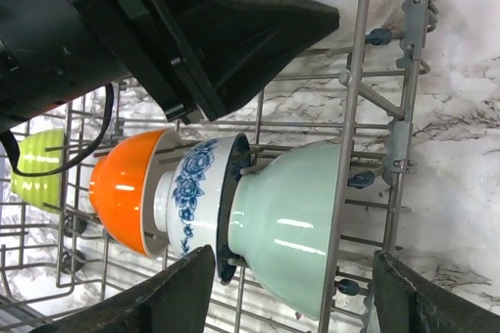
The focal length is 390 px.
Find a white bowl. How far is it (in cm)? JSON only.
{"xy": [195, 195], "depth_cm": 25.1}
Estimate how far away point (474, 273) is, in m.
0.285
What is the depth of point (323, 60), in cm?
35.3
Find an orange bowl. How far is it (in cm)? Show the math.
Pixel: (125, 176)
Edge pixels: (124, 244), (139, 134)
Apparent span = sqrt((139 - 124)**2 + (244 - 134)**2) = 111 px
True span ~ 9.2 cm
Depth = focal length * true span / apparent span = 390 * 9.2 / 111 = 32.3 cm
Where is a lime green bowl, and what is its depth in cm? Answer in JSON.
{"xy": [40, 191], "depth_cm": 41.6}
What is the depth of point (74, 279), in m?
0.519
